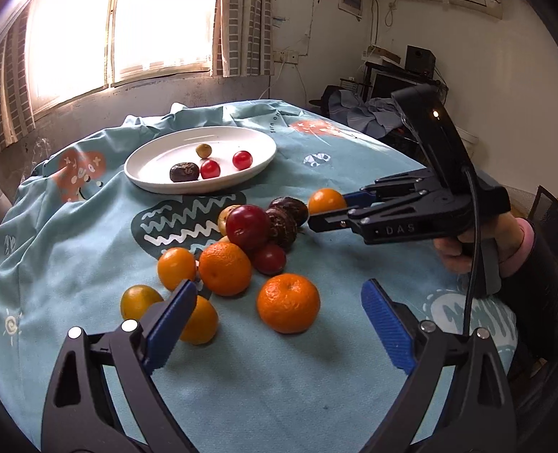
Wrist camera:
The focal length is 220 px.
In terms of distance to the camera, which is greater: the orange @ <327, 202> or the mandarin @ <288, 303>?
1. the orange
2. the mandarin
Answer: 1
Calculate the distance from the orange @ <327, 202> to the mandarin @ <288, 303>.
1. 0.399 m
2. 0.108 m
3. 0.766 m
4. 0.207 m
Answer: 2
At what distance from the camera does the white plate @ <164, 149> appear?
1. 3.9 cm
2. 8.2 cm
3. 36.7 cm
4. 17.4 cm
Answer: 3
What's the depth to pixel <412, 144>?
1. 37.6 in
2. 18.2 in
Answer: 1
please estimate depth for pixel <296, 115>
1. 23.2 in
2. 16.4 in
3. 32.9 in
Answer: 1
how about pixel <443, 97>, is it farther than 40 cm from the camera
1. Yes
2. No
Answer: 1
